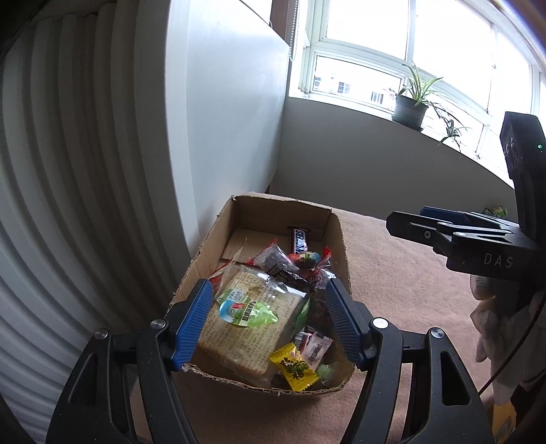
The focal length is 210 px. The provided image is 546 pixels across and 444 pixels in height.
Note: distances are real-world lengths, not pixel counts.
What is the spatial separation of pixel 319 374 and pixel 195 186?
0.819 feet

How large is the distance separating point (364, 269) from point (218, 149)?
0.952ft

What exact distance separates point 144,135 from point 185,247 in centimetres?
14.2

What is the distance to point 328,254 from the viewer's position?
0.834ft

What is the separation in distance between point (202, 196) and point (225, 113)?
128 mm

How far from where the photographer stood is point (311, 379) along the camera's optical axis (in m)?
0.151

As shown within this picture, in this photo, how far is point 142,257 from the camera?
0.300m

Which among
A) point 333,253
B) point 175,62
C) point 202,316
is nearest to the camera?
point 202,316

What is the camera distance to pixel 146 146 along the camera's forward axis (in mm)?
168

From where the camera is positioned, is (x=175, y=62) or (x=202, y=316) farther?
(x=175, y=62)

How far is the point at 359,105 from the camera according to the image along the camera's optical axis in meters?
1.142

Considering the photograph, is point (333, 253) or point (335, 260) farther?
point (333, 253)

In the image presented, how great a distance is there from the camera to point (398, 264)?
12.38 inches

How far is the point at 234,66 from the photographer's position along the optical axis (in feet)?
0.803

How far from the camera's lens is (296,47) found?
568mm

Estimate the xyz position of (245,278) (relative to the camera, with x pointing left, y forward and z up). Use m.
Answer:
(0.026, 0.230, -0.058)

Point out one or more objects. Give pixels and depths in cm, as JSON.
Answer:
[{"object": "green label", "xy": [253, 318], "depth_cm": 16.9}, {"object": "small yellow sweet wrapper", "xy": [293, 367], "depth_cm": 15.4}]

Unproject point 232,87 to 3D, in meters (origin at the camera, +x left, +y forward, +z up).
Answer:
(0.056, 0.267, 0.211)
